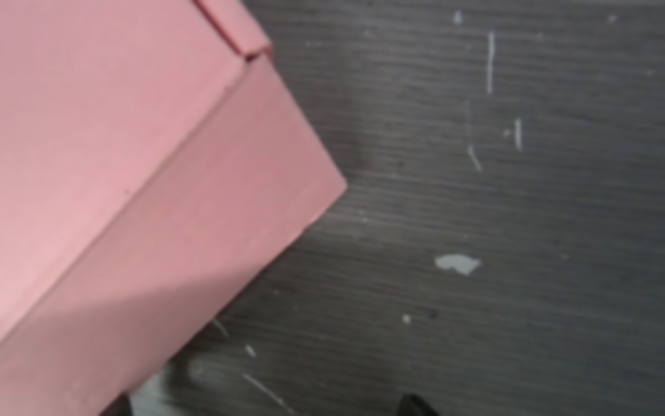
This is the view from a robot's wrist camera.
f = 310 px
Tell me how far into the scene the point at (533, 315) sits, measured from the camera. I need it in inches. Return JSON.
{"value_in": 4.2}

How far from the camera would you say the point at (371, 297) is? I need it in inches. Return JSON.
{"value_in": 4.0}

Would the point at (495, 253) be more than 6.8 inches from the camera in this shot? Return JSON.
{"value": false}

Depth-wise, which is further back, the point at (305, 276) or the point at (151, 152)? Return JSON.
{"value": "point at (305, 276)"}

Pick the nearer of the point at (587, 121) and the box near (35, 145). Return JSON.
{"value": "box near (35, 145)"}

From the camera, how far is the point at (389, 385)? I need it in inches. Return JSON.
{"value_in": 4.0}

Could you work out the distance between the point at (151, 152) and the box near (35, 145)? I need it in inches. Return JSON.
{"value_in": 0.9}

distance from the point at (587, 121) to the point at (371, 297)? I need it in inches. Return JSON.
{"value_in": 3.1}

